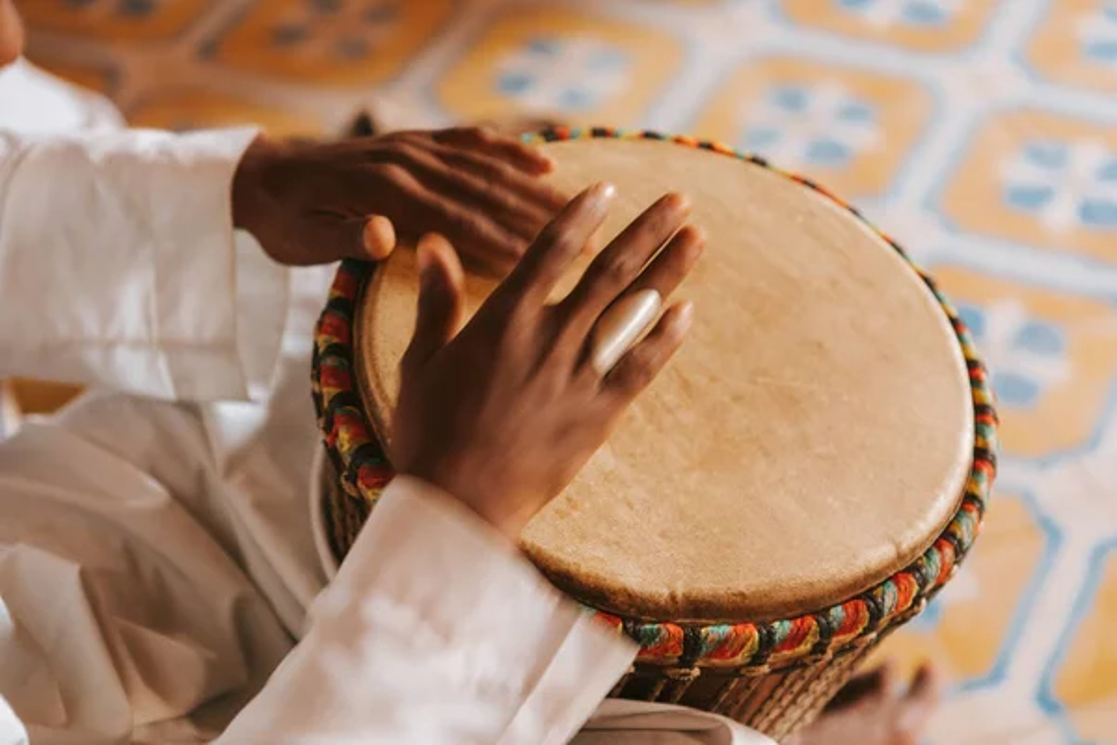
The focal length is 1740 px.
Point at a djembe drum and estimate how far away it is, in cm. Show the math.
Pixel: (728, 438)
Edges: (332, 304), (980, 522)
Size in the image = sqrt((980 - 332)**2 + (522 - 304)**2) = 684 px
Real size ~ 32.0 cm
Depth = focal length * real size / size in the image = 1740 * 32.0 / 684 = 81.4 cm
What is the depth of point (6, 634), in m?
0.810
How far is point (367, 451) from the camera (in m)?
0.792
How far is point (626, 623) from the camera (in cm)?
75.8
